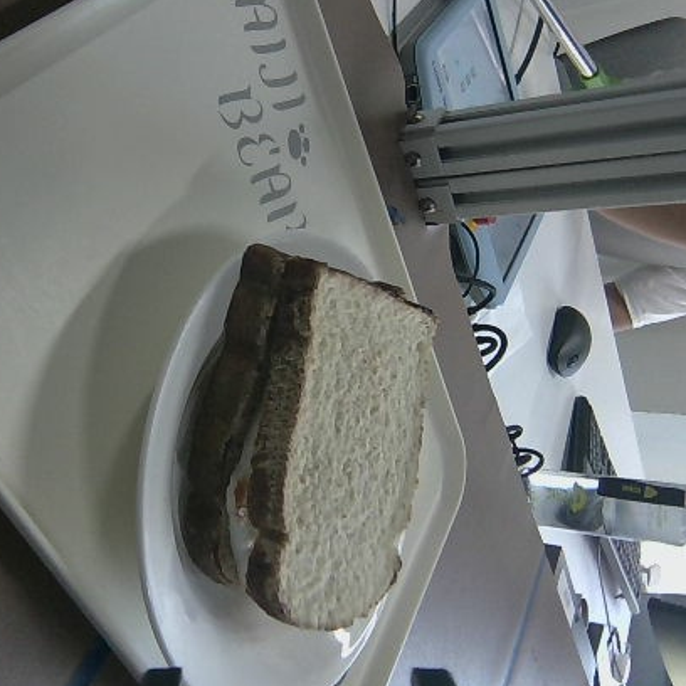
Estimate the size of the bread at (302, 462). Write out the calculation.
Real span ≈ 12.8 cm
Edges: (273, 615), (340, 271)
Apparent span = √((340 − 273)² + (615 − 271)²) = 350 px
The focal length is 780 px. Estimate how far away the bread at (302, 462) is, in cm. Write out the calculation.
Depth = focal length × real span / apparent span = 780 × 12.8 / 350 = 28.5 cm
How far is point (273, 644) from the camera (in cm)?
35.3
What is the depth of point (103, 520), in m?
0.281
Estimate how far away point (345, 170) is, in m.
0.422
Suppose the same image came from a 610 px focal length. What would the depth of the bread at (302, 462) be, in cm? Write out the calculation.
Depth = focal length × real span / apparent span = 610 × 12.8 / 350 = 22.3 cm
